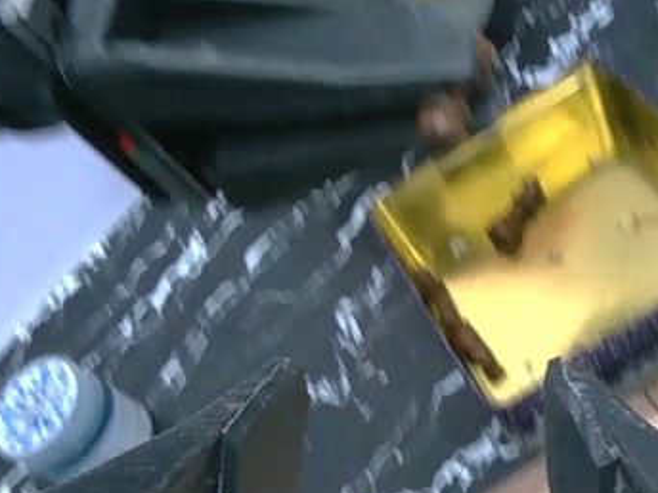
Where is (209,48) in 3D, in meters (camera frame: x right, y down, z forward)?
(-0.026, -0.045, 0.196)

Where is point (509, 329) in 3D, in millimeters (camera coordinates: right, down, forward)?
(104, 47, 463)

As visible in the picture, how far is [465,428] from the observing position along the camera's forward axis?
1.459 ft

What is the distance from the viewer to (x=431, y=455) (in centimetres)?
44.6

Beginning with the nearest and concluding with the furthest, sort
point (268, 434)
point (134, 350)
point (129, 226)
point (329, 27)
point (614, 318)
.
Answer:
point (268, 434), point (329, 27), point (614, 318), point (134, 350), point (129, 226)

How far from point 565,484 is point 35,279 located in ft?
2.150

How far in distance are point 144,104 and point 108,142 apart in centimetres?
2.3

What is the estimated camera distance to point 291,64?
18.2cm

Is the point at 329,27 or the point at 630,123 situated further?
the point at 630,123

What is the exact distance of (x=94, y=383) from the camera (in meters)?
0.520

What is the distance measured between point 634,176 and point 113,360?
0.378 metres

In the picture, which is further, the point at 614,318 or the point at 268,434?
the point at 614,318

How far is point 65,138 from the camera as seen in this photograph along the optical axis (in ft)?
2.338

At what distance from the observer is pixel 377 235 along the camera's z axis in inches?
22.00

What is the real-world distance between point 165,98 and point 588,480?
131mm

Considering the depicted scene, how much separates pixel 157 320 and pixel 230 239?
77 millimetres

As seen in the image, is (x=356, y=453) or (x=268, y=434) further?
(x=356, y=453)

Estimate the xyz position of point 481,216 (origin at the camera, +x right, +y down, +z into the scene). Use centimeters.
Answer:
(9.8, -1.9, 52.2)

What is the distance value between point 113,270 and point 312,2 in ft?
1.674

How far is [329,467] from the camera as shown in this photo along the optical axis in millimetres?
474

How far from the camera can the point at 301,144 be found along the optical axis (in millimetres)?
204

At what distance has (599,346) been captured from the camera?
0.377m

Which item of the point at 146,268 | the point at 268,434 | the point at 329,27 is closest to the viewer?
the point at 268,434
